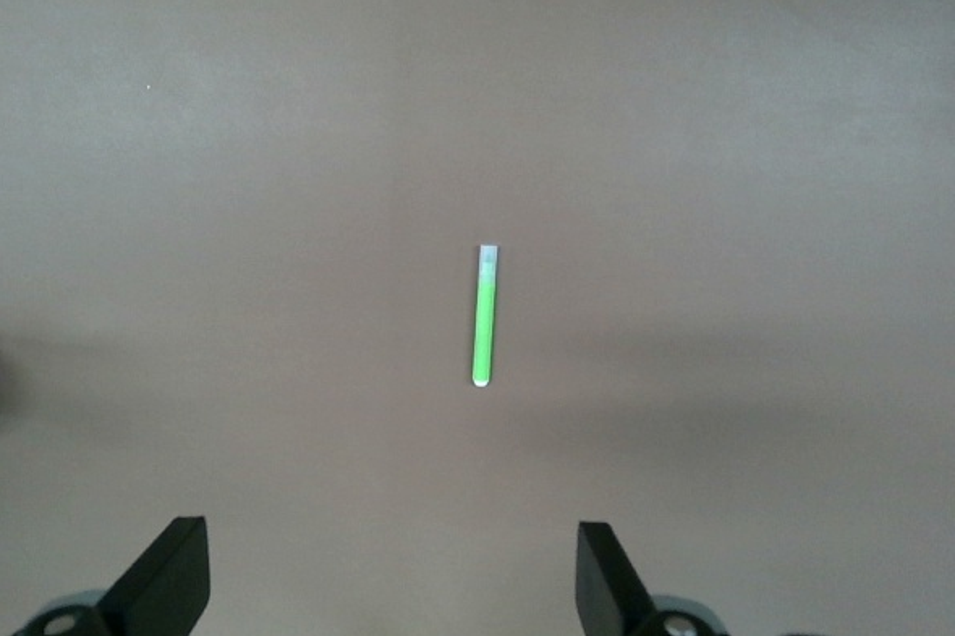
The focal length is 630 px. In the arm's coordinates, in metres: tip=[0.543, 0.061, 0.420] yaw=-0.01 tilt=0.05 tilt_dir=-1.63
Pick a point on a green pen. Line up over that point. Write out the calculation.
Green pen: pixel (489, 251)
Going straight down, the gripper lands at: (426, 295)
Error right in the image ≈ 0.059 m
Error up in the image ≈ 0.040 m
Image right, in the arm's axes = (cos(yaw), sin(yaw)) = (cos(-0.01), sin(-0.01)) = (1.000, -0.010)
Image up, in the arm's axes = (-sin(yaw), cos(yaw)) = (0.010, 1.000)
Move = error right × image right + error up × image up = 0.059 × (1.000, -0.010) + 0.040 × (0.010, 1.000) = (0.059, 0.039) m
New position = tip + move = (0.543, 0.061) + (0.059, 0.039) = (0.602, 0.100) m
Distance to move = √(0.059² + 0.039²) = 0.071 m
Lined up before moving (within 0.02 m)? 0.071 ≥ 0.02, so no
